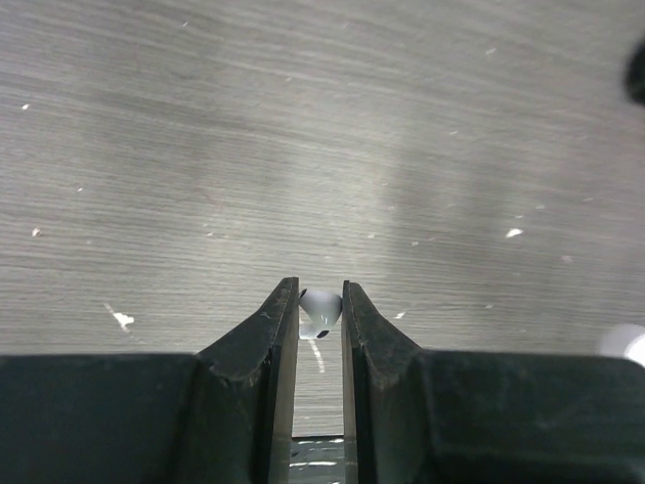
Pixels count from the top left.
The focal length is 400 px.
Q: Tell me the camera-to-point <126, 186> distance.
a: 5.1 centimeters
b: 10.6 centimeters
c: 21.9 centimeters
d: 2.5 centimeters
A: c
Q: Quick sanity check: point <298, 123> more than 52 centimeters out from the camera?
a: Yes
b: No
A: b
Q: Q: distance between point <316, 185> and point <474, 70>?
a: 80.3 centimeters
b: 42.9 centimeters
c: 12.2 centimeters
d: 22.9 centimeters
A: c
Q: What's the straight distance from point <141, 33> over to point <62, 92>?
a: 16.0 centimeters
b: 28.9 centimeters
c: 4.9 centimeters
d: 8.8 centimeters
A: c
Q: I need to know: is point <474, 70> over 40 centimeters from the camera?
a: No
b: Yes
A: a
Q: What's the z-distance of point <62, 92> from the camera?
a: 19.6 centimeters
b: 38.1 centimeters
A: a
